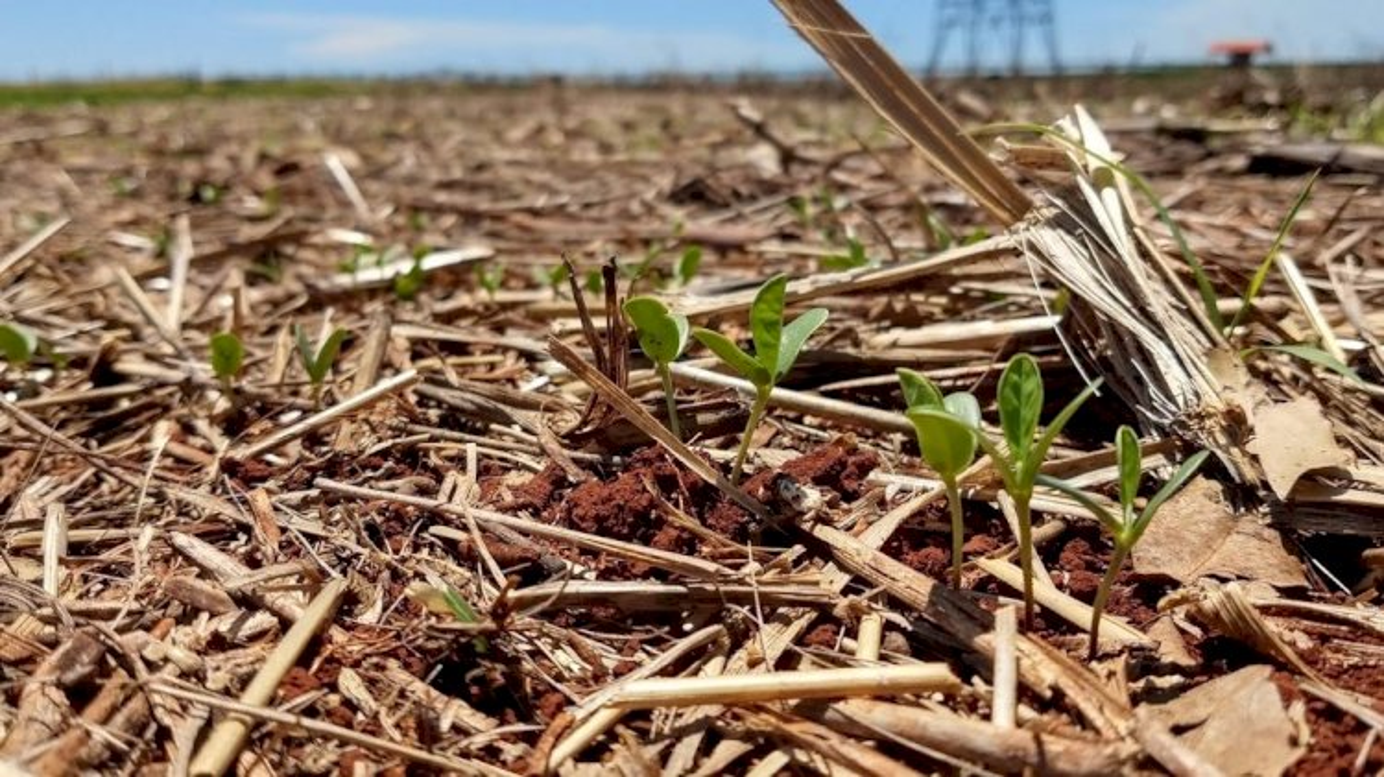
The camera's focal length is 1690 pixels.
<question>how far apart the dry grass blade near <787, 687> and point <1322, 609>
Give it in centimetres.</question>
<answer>12.8 cm</answer>
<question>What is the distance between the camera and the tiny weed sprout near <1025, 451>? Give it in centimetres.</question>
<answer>37.5 cm</answer>
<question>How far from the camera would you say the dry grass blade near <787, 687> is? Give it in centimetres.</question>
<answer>35.6 cm</answer>
